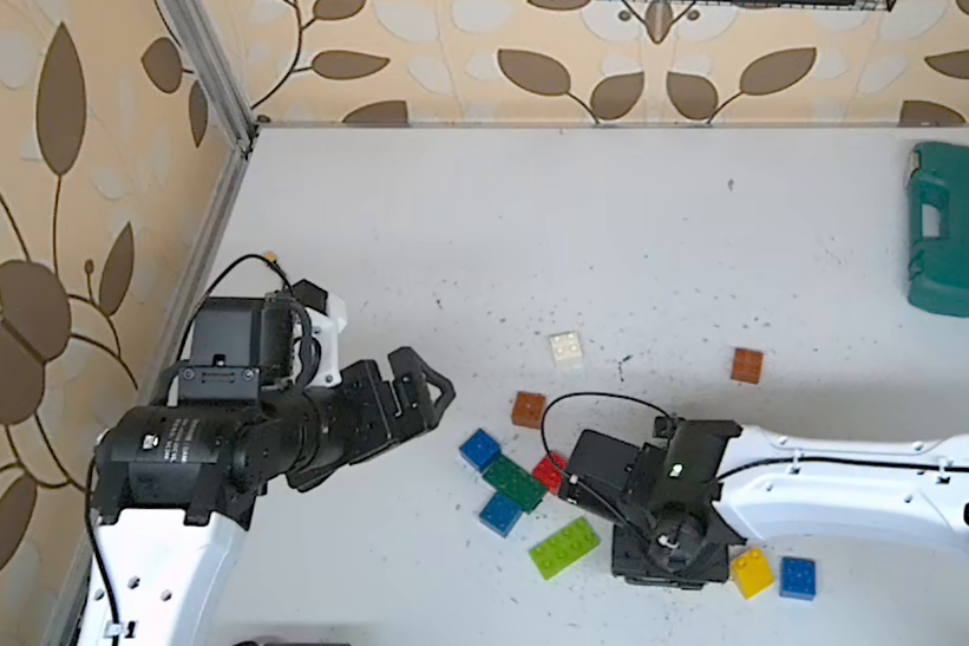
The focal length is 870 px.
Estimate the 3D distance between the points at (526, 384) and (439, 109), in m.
0.45
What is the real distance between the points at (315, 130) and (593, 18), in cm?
44.2
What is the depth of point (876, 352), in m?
1.01
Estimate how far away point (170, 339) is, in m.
1.07
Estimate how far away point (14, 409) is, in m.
0.83
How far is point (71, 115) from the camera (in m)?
0.91
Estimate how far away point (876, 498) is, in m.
0.51
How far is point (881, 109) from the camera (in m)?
1.24
